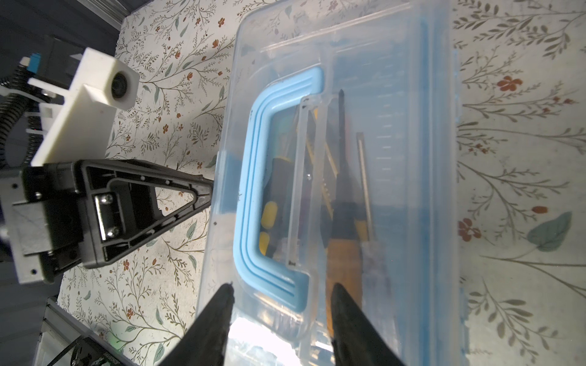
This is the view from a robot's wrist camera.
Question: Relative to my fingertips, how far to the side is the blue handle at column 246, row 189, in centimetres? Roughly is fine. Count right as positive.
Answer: -2

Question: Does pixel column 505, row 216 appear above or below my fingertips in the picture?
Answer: above

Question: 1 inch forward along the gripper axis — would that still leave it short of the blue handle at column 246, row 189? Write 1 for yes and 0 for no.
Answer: 1

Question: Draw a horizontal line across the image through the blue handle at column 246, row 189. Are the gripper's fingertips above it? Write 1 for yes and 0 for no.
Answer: 0

